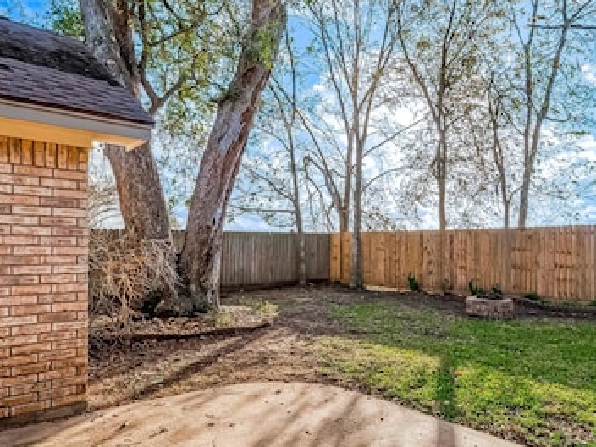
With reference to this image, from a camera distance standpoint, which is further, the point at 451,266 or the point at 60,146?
the point at 451,266

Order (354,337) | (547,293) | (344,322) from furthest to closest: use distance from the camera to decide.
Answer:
(547,293) > (344,322) > (354,337)

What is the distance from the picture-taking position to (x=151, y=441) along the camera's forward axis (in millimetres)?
3110

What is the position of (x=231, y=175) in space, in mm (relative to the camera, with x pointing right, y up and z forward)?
(-1008, 760, 7679)

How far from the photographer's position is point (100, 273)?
6366 mm

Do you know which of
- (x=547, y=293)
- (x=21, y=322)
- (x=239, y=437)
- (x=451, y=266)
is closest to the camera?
(x=239, y=437)

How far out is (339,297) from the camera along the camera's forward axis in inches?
436

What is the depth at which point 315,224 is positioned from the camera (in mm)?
16462

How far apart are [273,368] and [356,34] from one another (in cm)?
1161

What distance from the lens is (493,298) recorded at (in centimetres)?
798

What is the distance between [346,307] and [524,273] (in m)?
4.27

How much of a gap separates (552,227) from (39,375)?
9.46 metres

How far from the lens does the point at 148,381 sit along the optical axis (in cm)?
454

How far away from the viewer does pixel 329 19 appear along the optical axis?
46.5ft

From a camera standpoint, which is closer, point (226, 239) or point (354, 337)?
point (354, 337)

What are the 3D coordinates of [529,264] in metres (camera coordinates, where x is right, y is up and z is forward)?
(5.35, -0.96, 9.59)

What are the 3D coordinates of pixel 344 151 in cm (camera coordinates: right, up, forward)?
(168, 235, 1508)

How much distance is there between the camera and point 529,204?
1174cm

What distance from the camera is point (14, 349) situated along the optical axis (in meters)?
3.62

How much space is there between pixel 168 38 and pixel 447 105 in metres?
7.62

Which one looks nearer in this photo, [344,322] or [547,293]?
[344,322]

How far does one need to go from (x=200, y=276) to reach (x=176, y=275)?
0.37 m

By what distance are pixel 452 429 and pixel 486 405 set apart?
0.58 metres
